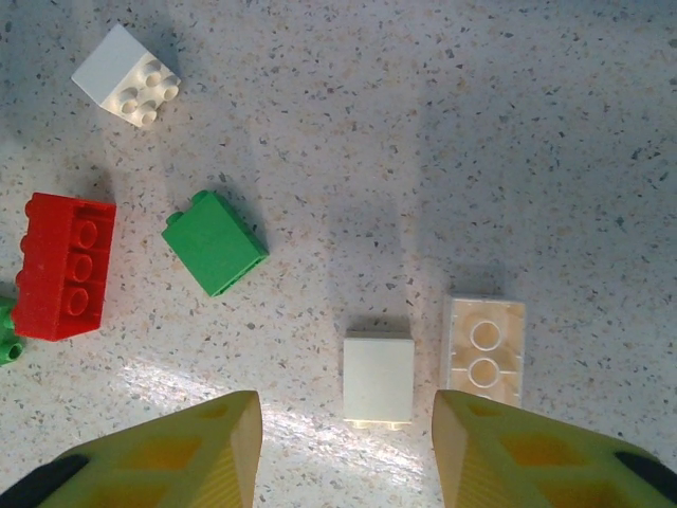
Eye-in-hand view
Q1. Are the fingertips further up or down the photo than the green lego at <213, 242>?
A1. The fingertips are further down in the photo.

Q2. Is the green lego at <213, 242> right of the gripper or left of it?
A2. Confirmed: left.

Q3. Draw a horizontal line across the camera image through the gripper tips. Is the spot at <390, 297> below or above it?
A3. The spot at <390, 297> appears above the gripper tips in the camera image.

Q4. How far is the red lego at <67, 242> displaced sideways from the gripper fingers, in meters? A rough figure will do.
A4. 0.12 m left, approximately.

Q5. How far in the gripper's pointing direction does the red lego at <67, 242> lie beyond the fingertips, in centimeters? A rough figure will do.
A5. 9 cm or so.

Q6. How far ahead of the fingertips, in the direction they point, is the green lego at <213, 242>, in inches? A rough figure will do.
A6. About 4 in, forward only.

